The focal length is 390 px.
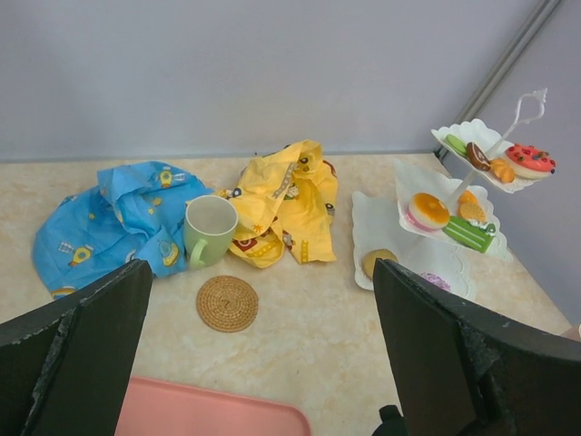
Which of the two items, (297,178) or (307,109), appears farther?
(307,109)

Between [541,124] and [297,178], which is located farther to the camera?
[541,124]

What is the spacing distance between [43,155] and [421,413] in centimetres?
81.1

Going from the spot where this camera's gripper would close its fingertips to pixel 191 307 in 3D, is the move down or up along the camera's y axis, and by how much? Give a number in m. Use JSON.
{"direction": "down", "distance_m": 0.119}

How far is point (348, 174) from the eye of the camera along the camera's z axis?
929mm

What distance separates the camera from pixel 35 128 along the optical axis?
0.671m

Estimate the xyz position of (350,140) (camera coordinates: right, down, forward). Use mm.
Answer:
(147, -191, 981)

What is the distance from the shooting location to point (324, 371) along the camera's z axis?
1.953 ft

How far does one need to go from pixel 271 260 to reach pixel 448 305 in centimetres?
59.4

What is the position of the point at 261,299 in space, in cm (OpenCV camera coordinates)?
(-4.8, 13.4, 64.5)

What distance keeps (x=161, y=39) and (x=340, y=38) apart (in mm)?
334

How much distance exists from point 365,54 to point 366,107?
0.141 metres

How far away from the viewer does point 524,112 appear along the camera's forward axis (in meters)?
0.634

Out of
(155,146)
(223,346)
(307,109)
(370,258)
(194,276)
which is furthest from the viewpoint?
(307,109)

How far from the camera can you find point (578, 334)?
646mm

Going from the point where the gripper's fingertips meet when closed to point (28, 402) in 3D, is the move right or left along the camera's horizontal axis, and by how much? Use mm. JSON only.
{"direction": "left", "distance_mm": 37}

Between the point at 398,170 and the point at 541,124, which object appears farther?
the point at 541,124

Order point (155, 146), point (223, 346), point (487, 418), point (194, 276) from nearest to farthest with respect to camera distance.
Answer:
point (487, 418), point (223, 346), point (194, 276), point (155, 146)

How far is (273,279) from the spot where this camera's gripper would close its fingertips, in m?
0.536

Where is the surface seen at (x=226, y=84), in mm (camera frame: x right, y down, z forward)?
(-123, -254, 740)

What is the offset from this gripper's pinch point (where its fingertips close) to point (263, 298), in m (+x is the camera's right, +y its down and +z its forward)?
(-0.034, 0.113, 0.499)

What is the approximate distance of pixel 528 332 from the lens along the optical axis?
83 millimetres

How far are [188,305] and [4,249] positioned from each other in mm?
296

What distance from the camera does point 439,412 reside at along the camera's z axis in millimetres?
97

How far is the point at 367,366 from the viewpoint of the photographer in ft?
2.041

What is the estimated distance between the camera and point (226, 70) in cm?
71.7

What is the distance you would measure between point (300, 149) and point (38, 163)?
48.8 centimetres
